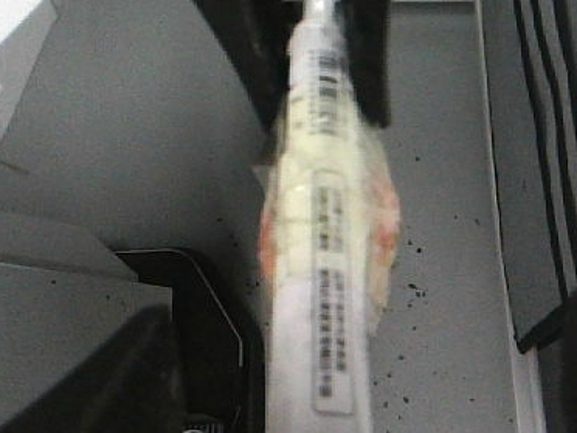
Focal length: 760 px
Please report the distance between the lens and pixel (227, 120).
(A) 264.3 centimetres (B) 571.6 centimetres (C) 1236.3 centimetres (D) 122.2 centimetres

D

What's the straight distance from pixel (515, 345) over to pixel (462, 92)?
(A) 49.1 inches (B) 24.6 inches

B

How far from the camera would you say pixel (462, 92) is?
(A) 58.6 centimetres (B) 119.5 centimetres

B

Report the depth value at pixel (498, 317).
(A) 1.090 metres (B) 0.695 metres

A

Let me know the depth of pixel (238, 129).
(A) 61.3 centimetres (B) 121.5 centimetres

B

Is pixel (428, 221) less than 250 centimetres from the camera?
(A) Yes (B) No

A

